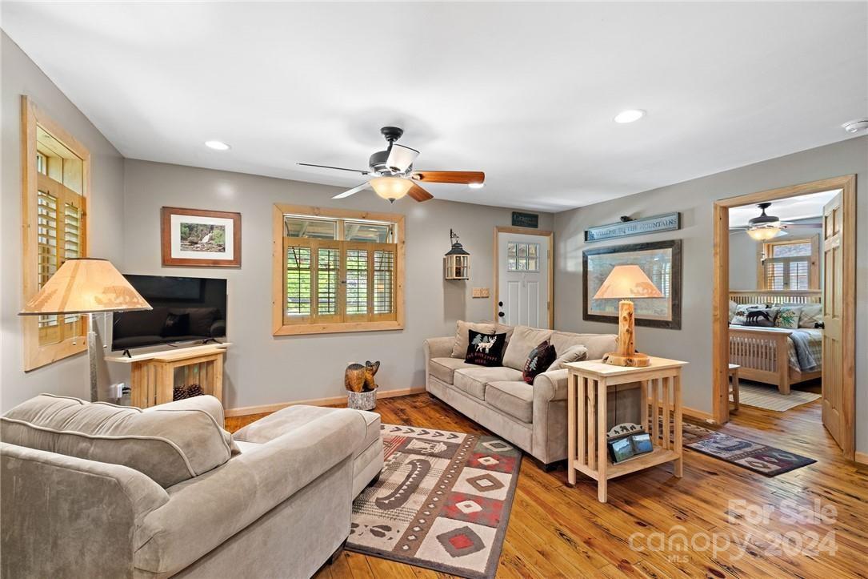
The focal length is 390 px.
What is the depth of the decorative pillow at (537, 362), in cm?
320.1
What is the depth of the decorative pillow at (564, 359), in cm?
287.5
